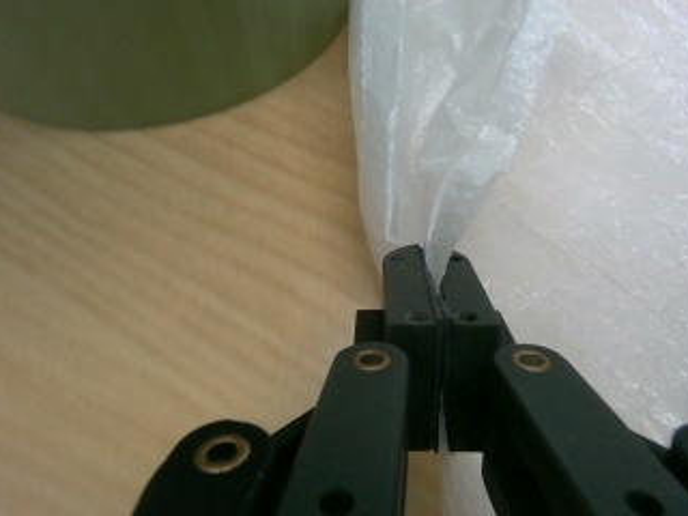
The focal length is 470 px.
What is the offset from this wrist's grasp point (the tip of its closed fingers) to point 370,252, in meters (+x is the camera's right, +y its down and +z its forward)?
(-0.011, -0.008, 0.014)

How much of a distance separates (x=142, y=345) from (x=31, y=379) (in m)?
0.027

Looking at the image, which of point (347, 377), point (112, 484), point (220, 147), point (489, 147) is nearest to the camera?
point (347, 377)

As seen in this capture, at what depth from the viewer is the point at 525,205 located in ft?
0.435

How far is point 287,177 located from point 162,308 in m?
0.054

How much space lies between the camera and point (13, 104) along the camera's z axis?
0.164 m

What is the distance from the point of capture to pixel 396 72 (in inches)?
6.28

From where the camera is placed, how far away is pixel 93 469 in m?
0.108

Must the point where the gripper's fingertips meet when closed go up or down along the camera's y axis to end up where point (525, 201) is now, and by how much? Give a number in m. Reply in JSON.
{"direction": "up", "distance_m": 0.023}

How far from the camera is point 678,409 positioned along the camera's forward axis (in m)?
0.090

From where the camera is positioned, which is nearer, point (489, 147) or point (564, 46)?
point (489, 147)

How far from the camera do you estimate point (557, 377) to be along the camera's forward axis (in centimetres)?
6.4

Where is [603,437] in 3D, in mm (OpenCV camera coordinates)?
(30, 21, 52)

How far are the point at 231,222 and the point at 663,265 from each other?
0.393 feet

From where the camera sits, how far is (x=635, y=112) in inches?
6.18

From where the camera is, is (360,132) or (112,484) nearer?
(112,484)

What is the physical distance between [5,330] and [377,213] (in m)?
0.101

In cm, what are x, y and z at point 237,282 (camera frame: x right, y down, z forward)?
(-2.9, 0.7, 13.1)

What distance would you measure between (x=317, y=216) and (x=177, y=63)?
2.55 inches

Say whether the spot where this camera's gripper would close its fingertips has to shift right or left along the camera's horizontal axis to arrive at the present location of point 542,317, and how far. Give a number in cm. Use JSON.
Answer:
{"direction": "right", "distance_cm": 2.9}

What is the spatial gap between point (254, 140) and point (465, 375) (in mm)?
113

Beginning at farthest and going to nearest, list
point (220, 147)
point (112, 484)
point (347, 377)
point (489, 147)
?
point (220, 147) > point (489, 147) > point (112, 484) > point (347, 377)

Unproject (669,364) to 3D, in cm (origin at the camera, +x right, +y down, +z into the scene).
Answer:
(7.1, 2.3, 9.5)

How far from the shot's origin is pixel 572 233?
12.4cm

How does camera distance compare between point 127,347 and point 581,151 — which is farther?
point 581,151

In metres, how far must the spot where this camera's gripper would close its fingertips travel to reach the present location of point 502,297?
0.022

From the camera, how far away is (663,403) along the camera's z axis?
0.298ft
